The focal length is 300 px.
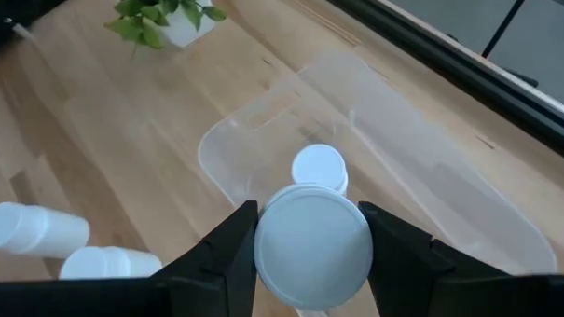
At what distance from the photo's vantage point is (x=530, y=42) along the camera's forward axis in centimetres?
128.2

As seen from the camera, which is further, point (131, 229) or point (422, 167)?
point (131, 229)

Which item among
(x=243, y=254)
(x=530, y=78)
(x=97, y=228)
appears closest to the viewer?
(x=243, y=254)

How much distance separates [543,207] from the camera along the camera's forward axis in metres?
0.233

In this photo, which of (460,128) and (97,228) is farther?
(97,228)

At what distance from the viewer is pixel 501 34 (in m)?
1.063

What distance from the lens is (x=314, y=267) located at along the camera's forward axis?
8.0 centimetres

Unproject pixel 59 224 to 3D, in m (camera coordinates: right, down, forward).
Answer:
(-0.192, 0.057, 0.259)

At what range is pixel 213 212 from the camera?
28.0 cm

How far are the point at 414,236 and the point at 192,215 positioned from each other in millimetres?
240

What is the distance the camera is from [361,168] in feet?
0.895

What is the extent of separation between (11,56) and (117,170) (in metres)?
0.272

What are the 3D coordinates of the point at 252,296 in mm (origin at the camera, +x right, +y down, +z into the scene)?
(-9, 40, 88)

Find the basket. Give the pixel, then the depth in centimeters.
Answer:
(428, 170), 26.1 centimeters

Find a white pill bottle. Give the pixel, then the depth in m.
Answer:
(313, 244), 0.082 m

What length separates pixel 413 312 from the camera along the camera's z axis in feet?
0.219

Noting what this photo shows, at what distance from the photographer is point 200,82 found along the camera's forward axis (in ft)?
1.128

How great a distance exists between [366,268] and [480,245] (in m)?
0.202

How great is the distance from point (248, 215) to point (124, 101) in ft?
1.061
